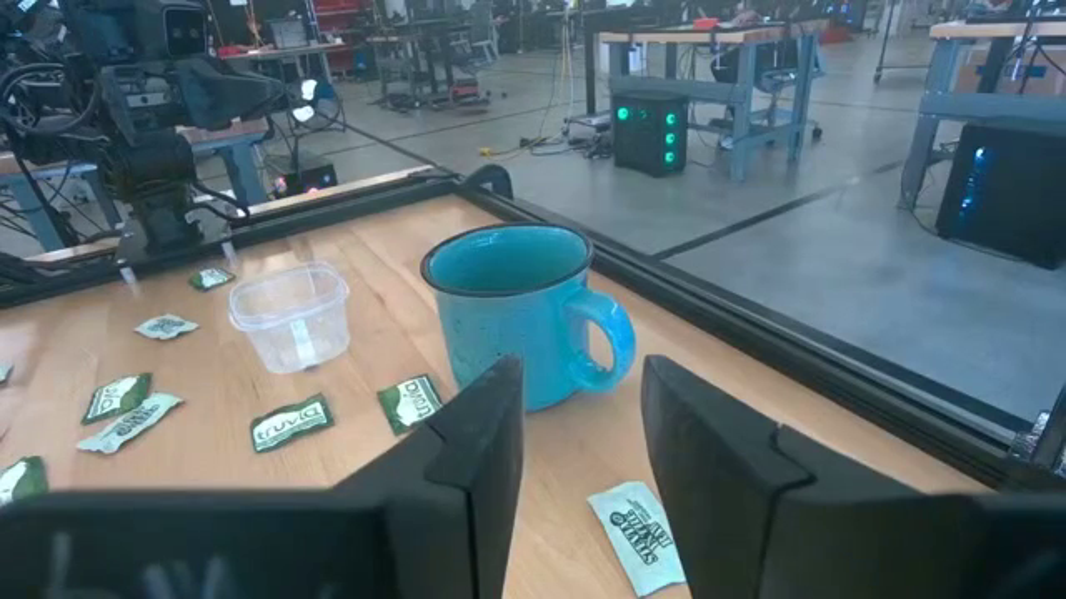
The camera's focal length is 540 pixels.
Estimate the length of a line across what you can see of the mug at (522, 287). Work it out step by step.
Physical size ≈ 13.6 cm
Endpoints: (503, 225), (558, 401)
Apparent size = √((558 − 503)² + (401 − 225)²) = 184 px
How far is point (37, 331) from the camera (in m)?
0.534
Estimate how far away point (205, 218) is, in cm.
69.8
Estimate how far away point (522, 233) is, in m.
0.401
